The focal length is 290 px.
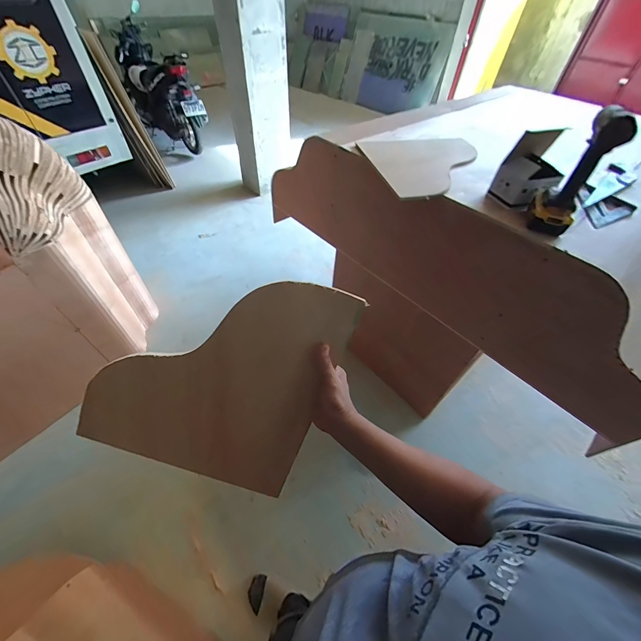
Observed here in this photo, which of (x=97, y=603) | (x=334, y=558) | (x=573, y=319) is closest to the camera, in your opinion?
(x=573, y=319)

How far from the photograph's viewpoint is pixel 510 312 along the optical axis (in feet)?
2.729

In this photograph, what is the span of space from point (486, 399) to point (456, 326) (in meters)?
0.960

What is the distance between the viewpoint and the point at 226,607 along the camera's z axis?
1.091 metres

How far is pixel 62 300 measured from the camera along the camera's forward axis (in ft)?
4.115

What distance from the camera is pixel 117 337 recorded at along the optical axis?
1.517 metres

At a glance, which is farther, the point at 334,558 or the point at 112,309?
the point at 112,309

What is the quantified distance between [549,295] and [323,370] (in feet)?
2.056

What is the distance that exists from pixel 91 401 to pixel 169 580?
42.82 inches

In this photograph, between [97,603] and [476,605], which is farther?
[97,603]

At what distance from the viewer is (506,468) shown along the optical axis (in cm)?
162.9

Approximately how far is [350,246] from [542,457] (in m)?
1.522

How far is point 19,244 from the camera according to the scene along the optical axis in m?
1.047

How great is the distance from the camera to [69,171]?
1.234 metres

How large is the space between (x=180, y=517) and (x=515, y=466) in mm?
1692

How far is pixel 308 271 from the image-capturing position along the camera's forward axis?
222.6 centimetres

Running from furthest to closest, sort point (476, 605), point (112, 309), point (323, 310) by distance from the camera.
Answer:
1. point (112, 309)
2. point (323, 310)
3. point (476, 605)

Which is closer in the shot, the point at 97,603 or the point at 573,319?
the point at 573,319

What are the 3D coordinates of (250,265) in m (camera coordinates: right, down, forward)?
(-0.546, -0.426, 2.299)

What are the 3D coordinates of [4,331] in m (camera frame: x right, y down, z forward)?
(-1.223, 0.041, 1.141)

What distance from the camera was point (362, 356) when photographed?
1.686m

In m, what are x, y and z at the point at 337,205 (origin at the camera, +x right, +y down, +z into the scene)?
(0.066, -0.437, 1.117)

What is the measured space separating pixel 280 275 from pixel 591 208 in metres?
1.749
